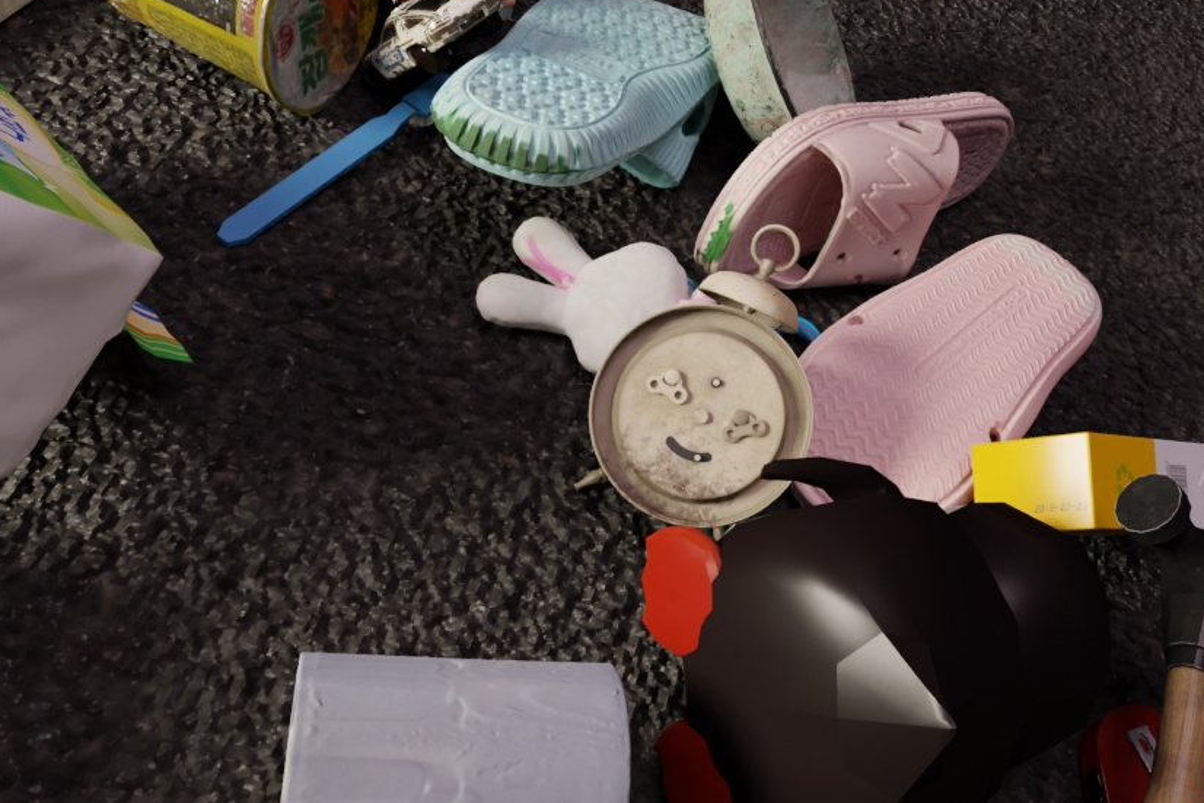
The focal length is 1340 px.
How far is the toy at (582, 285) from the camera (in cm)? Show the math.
Edge pixels: (521, 223), (683, 303)
Real size ~ 8.6 cm
Size in the image = sqrt((683 - 521)**2 + (303 - 223)**2) = 181 px
Depth = focal length * real size / size in the image = 1340 * 8.6 / 181 = 63.7 cm
